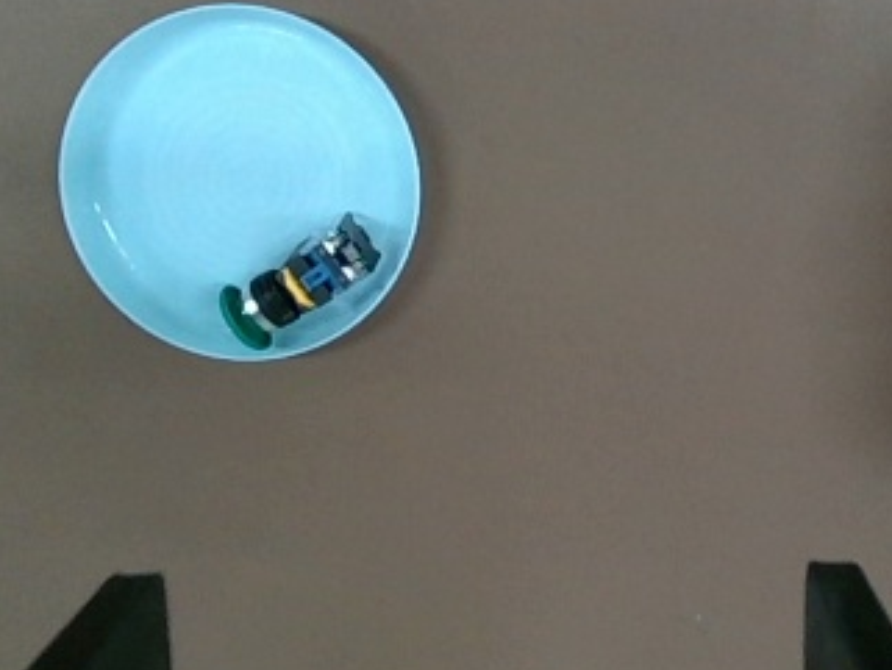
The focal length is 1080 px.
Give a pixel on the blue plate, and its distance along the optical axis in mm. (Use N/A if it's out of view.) <207, 143>, 562 millimeters
